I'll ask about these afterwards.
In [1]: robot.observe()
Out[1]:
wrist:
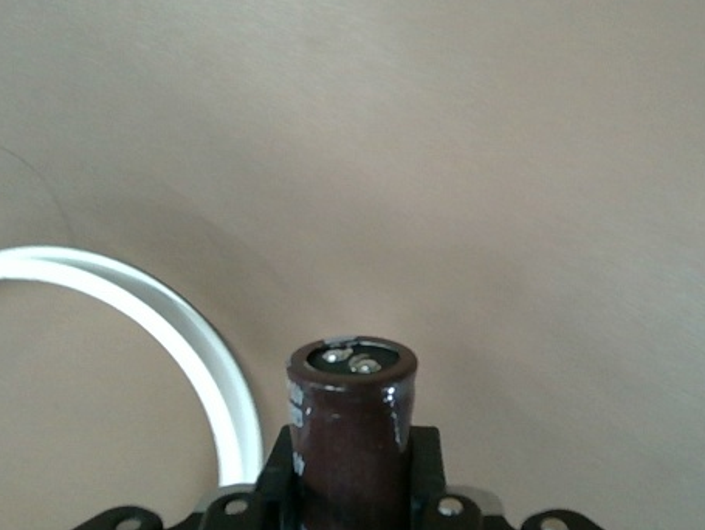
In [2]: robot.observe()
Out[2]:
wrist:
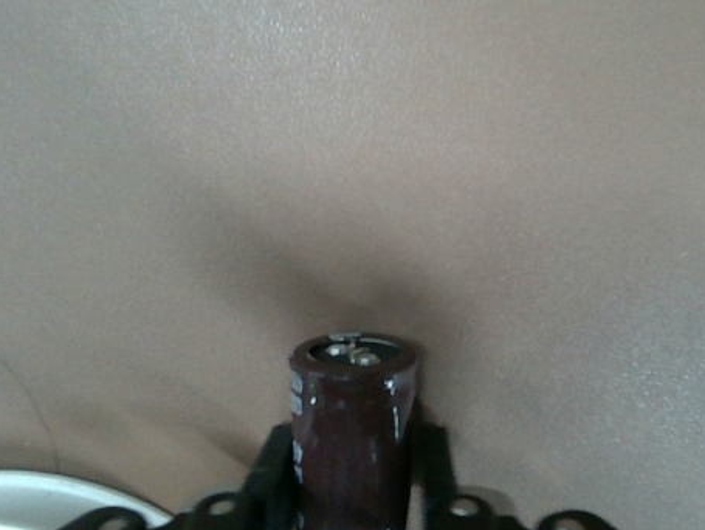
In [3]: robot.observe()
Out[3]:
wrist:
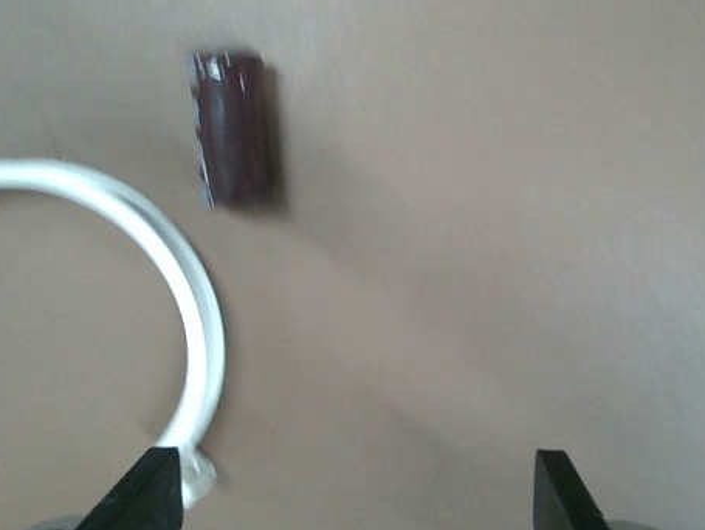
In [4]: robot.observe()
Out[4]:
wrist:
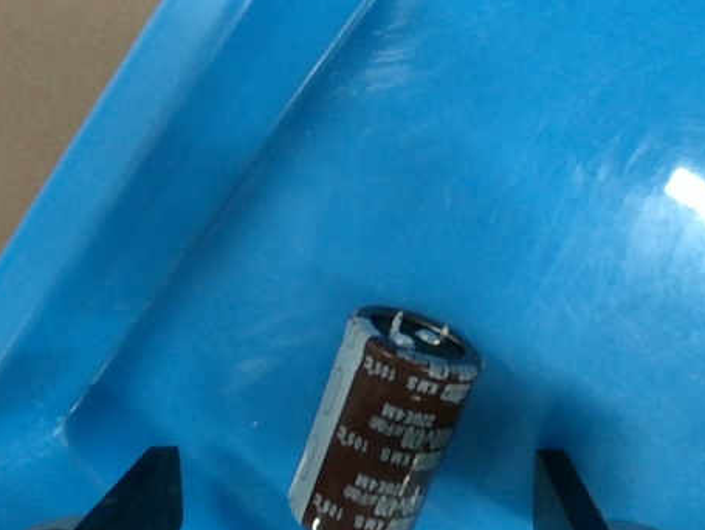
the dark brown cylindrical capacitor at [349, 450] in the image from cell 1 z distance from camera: 12.6 cm
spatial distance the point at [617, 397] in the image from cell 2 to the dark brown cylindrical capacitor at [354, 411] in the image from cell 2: 7.5 cm
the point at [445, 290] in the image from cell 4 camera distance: 14.0 cm
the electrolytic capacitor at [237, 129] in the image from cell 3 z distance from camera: 24.3 cm
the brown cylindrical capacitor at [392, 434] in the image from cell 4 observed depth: 12.2 cm
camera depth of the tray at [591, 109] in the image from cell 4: 12.5 cm
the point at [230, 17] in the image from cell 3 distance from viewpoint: 25.8 cm
